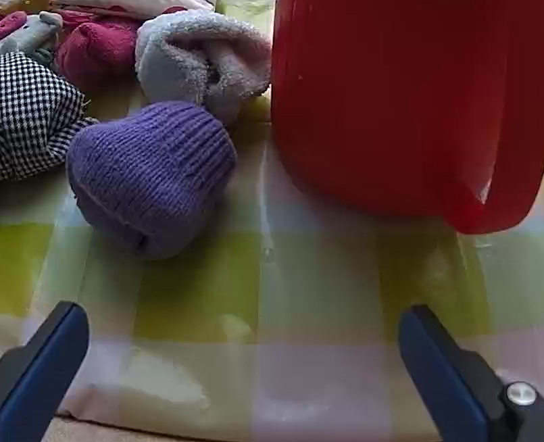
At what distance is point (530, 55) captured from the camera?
9.5 cm

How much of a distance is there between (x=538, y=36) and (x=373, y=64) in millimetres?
62

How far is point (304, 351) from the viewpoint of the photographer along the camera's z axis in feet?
0.568

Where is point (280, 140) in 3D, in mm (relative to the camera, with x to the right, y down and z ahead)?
(5, -43, 220)

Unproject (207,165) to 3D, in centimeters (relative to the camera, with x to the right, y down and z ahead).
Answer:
(-2.8, -2.4, 17.9)

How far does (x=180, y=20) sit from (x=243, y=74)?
4.4 centimetres

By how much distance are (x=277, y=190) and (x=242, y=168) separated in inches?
0.93

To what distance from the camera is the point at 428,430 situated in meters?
0.153

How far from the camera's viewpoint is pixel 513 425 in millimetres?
66

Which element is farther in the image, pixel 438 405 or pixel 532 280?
pixel 532 280

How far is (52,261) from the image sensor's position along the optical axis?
0.194 meters

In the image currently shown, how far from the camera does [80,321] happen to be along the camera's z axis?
0.106 meters

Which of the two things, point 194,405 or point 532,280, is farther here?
point 532,280

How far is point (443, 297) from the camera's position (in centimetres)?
18.5

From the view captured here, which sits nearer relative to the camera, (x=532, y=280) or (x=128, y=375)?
(x=128, y=375)

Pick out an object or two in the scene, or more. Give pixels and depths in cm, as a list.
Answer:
- pale blue sock (205, 56): 20.4 cm
- purple knit roll (151, 172): 16.2 cm
- tall red thermos jug (413, 29): 12.1 cm

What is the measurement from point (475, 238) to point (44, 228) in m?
0.232

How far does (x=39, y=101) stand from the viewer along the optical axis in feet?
0.644
